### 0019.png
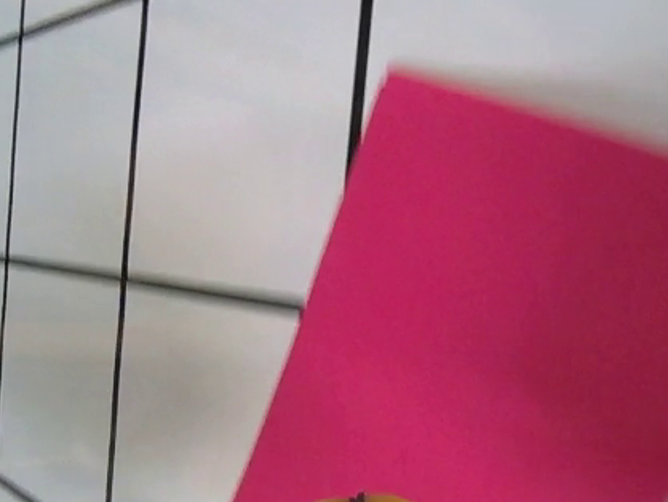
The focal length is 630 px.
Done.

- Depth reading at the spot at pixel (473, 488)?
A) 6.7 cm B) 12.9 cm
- B
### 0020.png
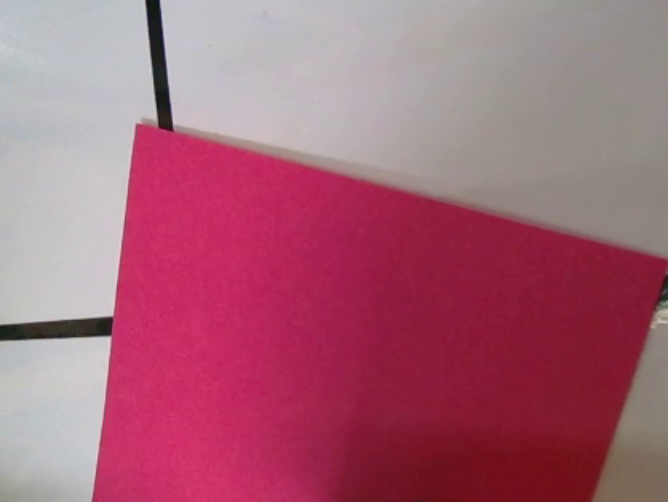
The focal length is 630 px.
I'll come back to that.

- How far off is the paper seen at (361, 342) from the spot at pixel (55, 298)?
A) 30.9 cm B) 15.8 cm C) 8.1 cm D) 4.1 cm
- C
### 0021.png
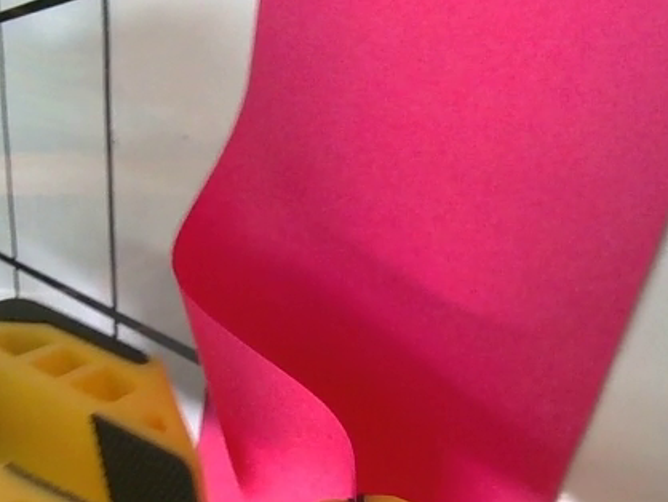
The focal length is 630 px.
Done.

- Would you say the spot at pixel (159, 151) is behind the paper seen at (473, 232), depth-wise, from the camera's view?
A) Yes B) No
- A
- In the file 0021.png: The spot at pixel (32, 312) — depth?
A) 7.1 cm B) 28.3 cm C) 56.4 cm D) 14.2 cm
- D
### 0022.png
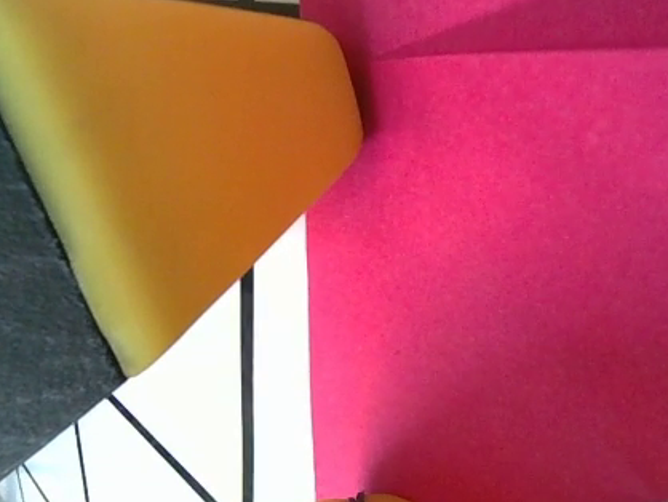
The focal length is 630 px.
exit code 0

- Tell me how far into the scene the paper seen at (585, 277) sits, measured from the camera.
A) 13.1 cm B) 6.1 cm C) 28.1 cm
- B
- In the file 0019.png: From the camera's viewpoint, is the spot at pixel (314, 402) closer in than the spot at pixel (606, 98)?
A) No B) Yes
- A
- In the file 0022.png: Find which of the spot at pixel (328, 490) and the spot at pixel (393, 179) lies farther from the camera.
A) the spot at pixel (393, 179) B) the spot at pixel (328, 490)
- B
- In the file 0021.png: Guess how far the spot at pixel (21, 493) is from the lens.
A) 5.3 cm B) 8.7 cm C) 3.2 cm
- B
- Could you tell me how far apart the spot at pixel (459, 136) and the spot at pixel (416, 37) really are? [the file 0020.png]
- 1.5 cm.
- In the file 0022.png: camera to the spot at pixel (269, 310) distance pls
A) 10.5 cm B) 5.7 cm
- A
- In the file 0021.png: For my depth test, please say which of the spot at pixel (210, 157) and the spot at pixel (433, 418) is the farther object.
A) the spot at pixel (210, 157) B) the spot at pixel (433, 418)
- A
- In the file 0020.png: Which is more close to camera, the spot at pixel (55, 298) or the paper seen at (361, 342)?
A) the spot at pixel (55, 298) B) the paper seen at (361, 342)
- B
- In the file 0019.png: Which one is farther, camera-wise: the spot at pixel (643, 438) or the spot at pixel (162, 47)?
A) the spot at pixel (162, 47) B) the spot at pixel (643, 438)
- A
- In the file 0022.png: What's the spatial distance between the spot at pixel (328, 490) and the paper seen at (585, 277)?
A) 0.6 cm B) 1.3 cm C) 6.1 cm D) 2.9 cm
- C
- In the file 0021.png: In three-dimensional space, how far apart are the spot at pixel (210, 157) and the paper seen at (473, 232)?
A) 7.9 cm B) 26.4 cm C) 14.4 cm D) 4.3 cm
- A
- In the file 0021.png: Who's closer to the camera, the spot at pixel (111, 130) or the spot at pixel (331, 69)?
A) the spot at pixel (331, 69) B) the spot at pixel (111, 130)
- A
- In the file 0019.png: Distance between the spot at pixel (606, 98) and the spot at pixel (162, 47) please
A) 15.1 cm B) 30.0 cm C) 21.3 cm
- A
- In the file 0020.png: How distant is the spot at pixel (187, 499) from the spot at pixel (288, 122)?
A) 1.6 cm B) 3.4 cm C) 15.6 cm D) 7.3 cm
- D
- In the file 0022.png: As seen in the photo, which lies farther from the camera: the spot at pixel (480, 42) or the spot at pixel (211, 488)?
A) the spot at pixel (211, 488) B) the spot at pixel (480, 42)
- A
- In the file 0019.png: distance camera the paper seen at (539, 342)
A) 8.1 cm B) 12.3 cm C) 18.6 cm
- B
